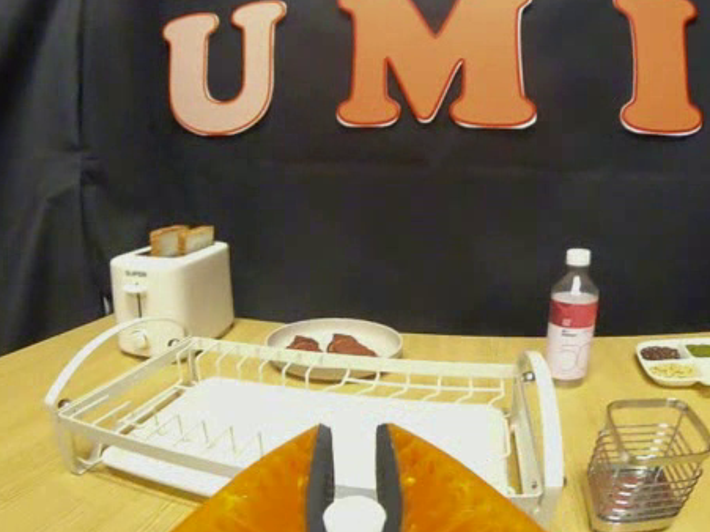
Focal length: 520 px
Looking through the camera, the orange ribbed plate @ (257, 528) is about 9.2 centimeters away.
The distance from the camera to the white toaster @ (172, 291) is 64.9 centimeters.
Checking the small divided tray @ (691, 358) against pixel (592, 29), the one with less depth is the small divided tray @ (691, 358).
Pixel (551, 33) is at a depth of 73.6 centimeters.
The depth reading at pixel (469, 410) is 52.9 centimeters.
